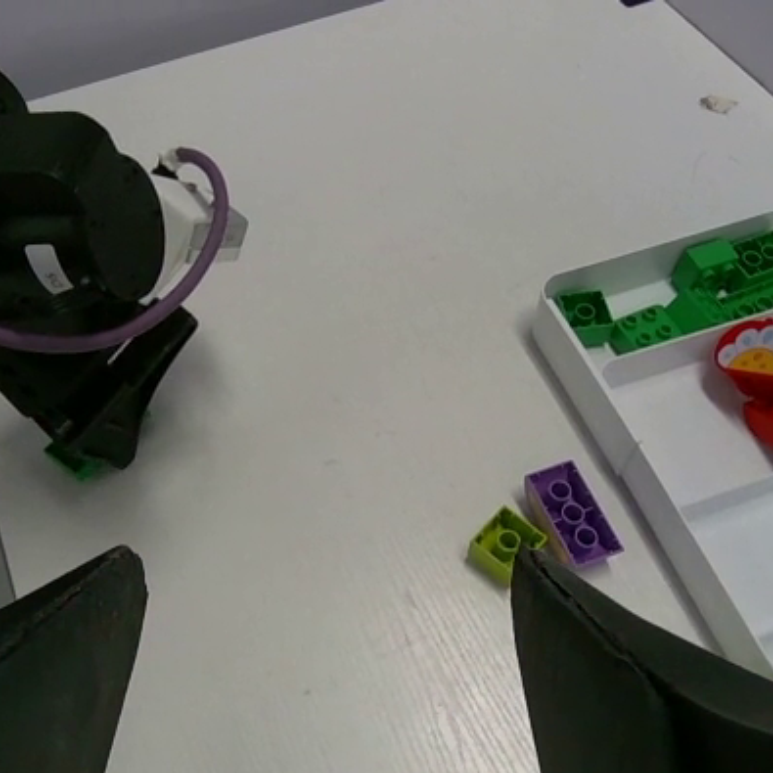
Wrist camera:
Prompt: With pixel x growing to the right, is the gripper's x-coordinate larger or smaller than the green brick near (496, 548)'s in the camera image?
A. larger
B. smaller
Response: B

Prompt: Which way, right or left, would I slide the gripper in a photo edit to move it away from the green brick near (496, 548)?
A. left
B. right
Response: A

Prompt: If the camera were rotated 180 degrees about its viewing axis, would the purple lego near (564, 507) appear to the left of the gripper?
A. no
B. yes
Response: B

